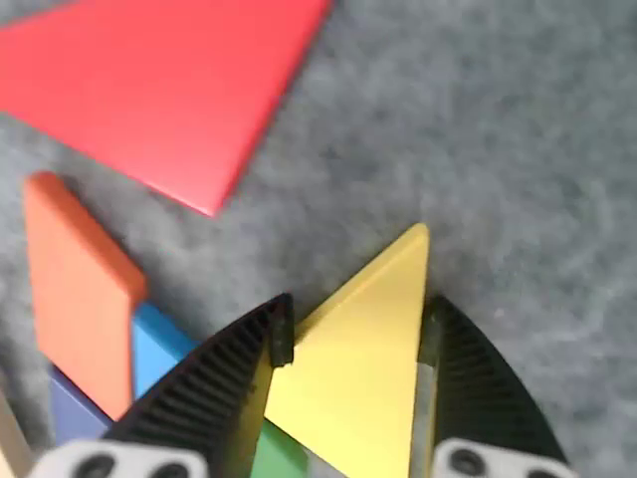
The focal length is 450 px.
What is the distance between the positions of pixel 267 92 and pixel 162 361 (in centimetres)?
7.3

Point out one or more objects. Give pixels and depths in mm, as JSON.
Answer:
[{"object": "clamped triangle", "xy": [348, 389], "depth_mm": 122}]

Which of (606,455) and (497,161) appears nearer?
(497,161)

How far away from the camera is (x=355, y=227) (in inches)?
4.34

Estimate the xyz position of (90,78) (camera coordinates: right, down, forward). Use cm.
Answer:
(-4.8, -3.3, 9.1)

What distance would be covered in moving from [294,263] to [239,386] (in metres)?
0.035

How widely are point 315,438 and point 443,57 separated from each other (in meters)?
0.106

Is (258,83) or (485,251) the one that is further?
(485,251)

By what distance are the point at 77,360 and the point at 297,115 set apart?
0.282ft

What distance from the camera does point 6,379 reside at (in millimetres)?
133

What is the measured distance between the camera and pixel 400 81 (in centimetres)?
9.7

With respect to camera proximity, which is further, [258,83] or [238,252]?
[238,252]

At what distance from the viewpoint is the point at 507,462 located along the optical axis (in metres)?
0.072

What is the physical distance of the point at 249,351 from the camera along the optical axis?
0.329 feet

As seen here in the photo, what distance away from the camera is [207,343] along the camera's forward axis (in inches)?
3.91

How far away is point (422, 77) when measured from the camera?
97 mm

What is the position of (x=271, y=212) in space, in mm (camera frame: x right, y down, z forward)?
(-14, -7, 109)

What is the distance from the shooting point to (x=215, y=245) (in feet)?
0.371
